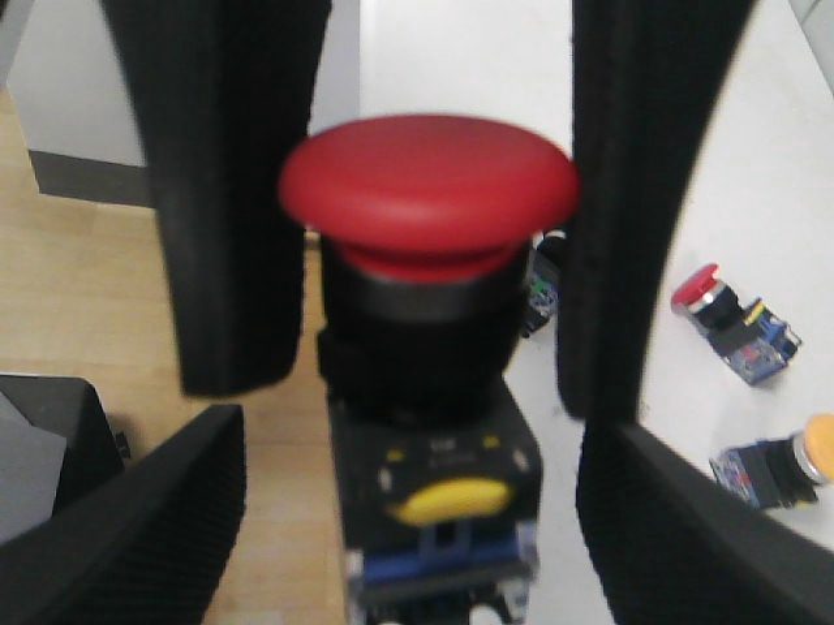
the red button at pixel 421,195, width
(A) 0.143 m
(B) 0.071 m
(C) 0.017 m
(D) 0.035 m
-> D
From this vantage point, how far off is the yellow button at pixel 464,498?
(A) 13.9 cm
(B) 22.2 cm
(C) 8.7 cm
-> C
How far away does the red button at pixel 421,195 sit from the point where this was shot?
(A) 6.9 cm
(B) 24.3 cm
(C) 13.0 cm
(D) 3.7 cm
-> A
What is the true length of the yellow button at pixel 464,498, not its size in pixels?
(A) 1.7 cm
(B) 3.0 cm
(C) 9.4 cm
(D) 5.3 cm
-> A
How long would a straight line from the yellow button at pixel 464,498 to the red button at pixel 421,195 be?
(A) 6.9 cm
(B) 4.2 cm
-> B
